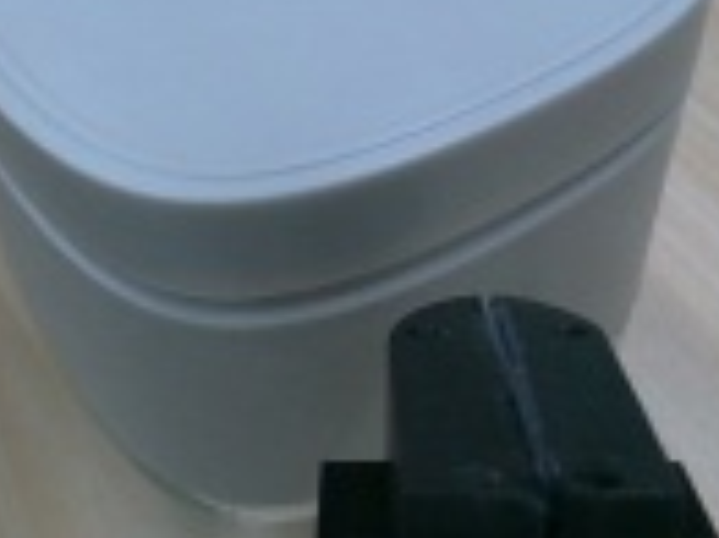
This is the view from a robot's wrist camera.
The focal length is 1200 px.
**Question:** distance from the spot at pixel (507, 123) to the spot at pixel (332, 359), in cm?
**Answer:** About 2.6 cm.

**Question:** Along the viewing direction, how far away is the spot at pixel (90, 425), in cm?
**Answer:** About 21.7 cm.

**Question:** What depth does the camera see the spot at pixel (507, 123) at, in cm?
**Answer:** About 10.3 cm.

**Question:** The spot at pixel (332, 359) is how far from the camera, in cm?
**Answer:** About 9.3 cm.

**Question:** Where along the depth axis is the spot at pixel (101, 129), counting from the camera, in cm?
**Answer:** About 10.2 cm.

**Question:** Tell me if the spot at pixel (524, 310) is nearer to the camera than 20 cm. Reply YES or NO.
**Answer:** YES.

